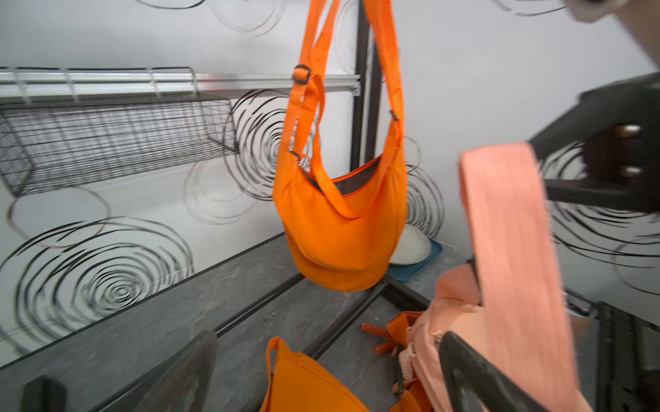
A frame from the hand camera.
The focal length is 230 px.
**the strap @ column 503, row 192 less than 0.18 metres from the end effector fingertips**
Yes.

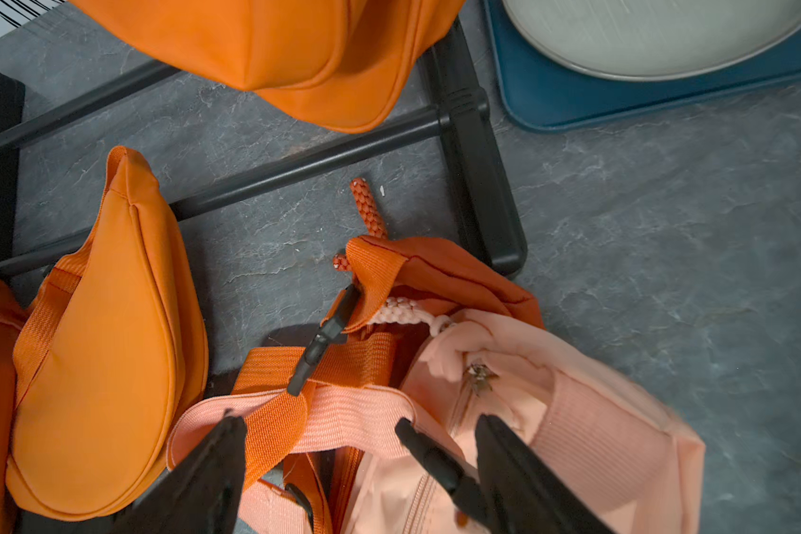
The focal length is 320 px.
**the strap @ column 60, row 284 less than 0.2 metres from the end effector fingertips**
No.

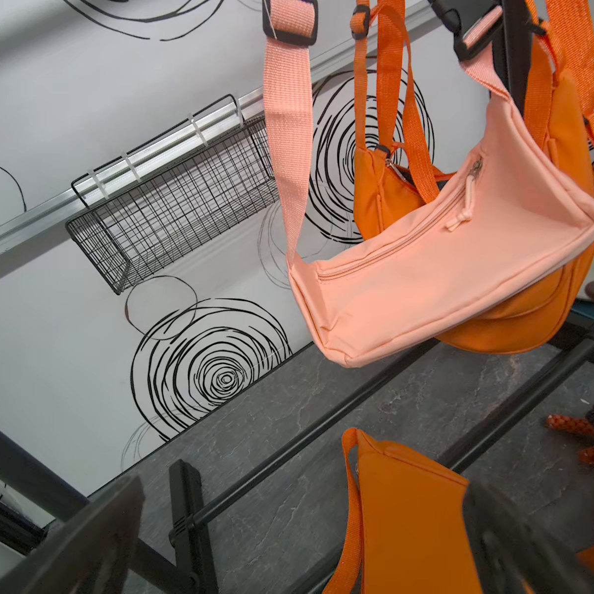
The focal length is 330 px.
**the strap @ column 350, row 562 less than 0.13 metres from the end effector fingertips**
No.

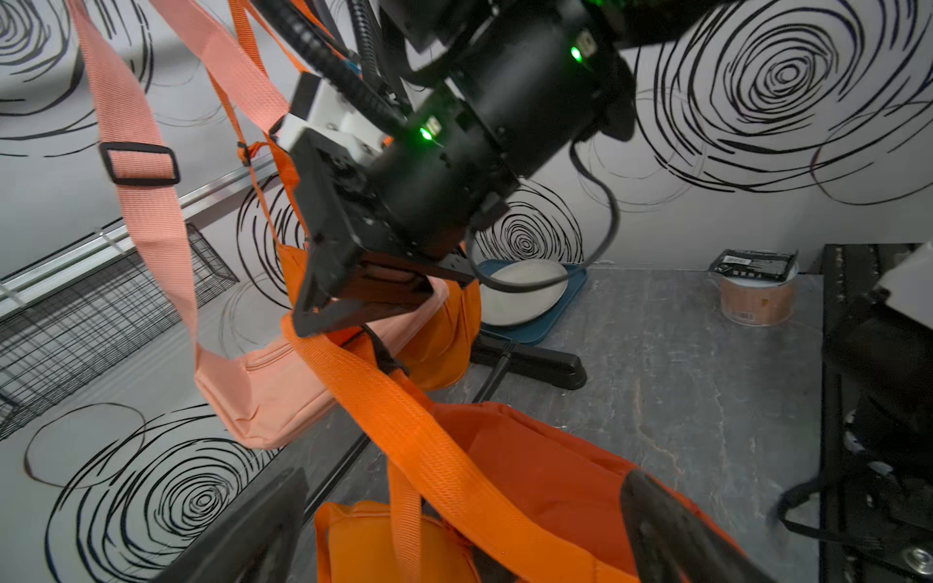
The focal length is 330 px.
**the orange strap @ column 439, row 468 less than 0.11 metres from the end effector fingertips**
Yes.

